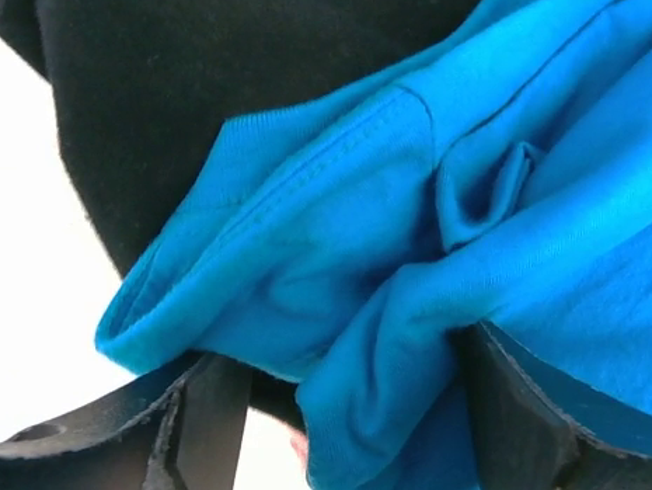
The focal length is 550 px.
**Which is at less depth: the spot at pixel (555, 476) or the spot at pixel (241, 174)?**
Closer: the spot at pixel (555, 476)

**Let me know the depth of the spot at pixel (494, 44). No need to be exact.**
5 inches or so.

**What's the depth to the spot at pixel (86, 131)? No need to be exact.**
5 inches or so.

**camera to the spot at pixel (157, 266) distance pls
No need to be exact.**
Estimated at 5 inches.

